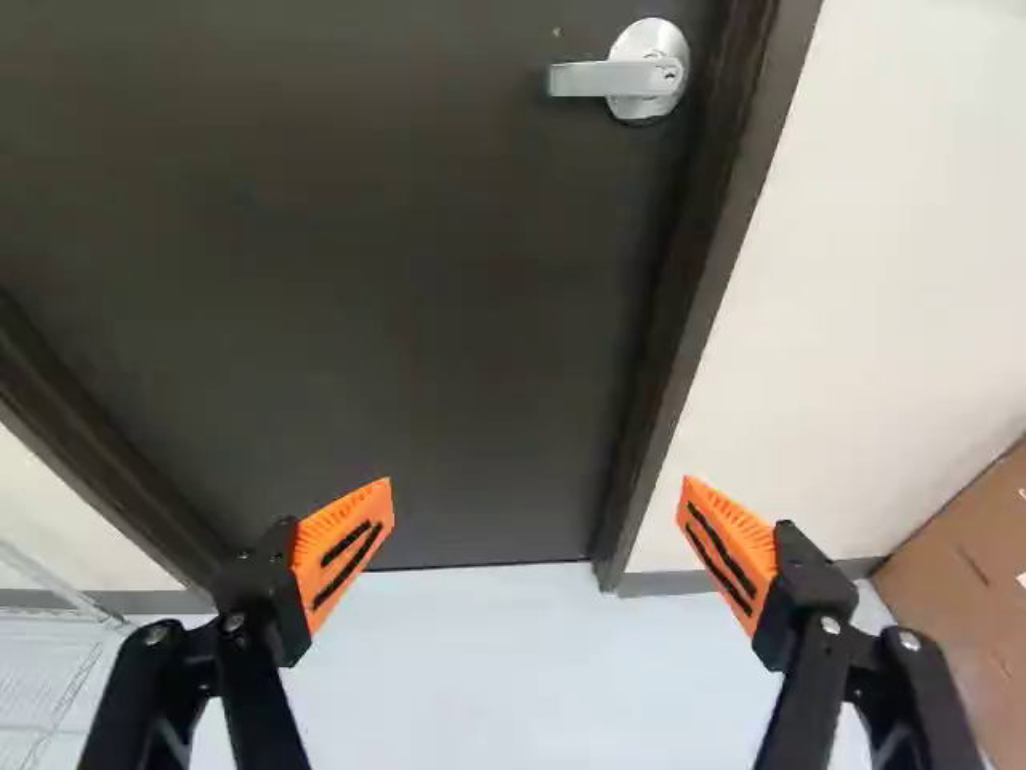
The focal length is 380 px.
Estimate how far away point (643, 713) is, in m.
0.728
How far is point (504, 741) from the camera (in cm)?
69.5
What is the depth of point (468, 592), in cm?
90.5
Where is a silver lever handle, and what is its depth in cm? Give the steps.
Position in the image: (643, 79)
Endpoints: (548, 83), (684, 75)
Span in the image = sqrt((684 - 548)**2 + (83 - 75)**2) = 136 px
Real span ~ 12.0 cm
Distance from the camera = focal length * real span / span in the image = 380 * 12.0 / 136 = 33.5 cm
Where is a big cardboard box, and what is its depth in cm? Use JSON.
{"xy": [953, 584], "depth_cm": 72.8}
